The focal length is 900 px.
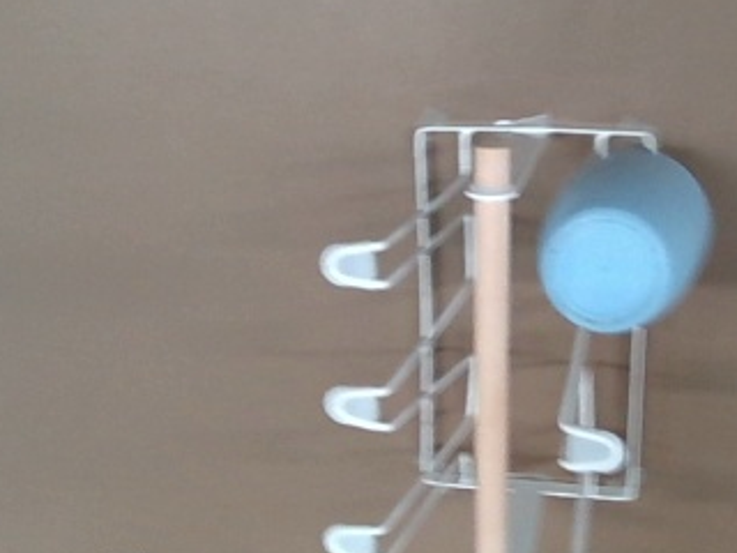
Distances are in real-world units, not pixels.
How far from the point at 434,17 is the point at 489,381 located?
0.233 metres

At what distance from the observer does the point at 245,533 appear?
63.8cm

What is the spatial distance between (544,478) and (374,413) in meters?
0.195

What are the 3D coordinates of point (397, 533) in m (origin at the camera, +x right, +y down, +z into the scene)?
(0.020, 0.172, 0.601)

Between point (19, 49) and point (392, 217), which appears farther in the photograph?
point (19, 49)

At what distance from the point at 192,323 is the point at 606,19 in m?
0.323

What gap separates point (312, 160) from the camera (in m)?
0.545

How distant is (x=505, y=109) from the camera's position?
504 millimetres

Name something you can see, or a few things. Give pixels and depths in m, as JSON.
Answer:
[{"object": "cup holder", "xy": [494, 314], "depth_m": 0.355}]

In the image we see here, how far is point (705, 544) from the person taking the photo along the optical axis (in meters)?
0.545

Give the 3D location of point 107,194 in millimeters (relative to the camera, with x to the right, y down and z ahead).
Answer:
(-165, -52, 591)

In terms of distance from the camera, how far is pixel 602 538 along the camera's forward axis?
1.849ft

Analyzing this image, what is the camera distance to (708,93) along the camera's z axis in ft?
1.543

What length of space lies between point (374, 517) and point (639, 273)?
322 millimetres

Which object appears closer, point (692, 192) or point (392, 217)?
point (692, 192)

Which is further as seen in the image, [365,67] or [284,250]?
[284,250]

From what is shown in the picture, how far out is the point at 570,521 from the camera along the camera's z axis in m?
0.567

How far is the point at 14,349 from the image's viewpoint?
64.4cm
